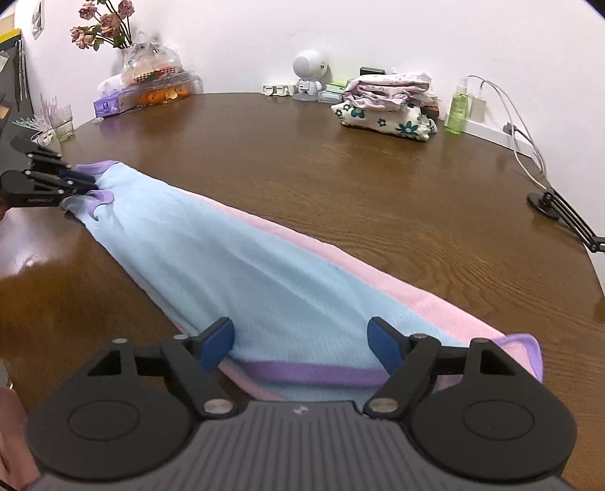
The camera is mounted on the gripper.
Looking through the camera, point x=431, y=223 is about 0.242 m away.
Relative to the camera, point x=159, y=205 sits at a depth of 0.237 m.
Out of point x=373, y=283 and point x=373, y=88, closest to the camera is point x=373, y=283.
